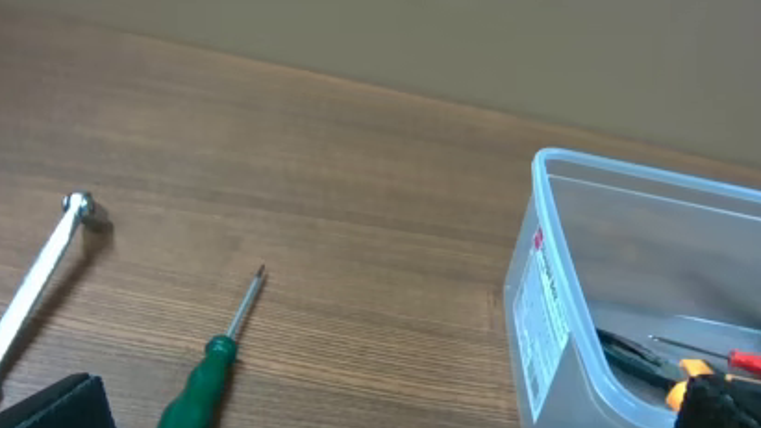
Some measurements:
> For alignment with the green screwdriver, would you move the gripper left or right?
left
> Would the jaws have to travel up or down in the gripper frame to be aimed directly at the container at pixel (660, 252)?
down
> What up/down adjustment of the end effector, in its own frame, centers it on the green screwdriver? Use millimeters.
down by 124mm
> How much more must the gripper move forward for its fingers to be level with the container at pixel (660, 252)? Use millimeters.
245mm
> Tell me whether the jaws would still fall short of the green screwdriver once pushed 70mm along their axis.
yes
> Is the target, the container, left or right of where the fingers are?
right
